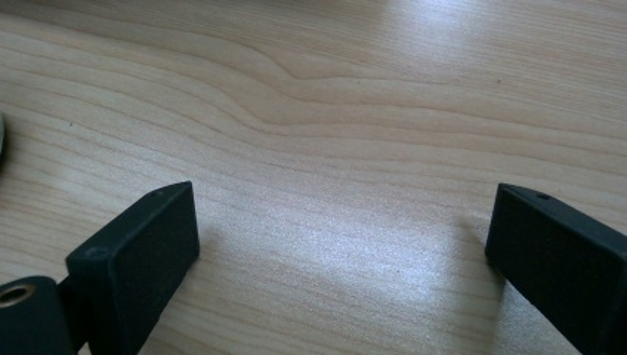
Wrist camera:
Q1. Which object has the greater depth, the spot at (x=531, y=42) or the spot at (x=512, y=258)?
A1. In this photo, of the spot at (x=531, y=42) and the spot at (x=512, y=258), the more distant one is the spot at (x=531, y=42).

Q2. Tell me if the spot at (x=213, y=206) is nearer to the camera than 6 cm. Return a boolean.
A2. False

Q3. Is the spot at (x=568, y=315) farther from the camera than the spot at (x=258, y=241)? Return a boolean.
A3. False

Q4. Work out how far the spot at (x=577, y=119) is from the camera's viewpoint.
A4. Looking through the camera, the spot at (x=577, y=119) is about 14.4 cm away.

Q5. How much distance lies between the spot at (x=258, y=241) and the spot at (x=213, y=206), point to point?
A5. The distance separating the spot at (x=258, y=241) and the spot at (x=213, y=206) is roughly 2.4 cm.

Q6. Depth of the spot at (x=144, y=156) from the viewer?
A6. The estimated depth of the spot at (x=144, y=156) from the camera is 13.6 cm.

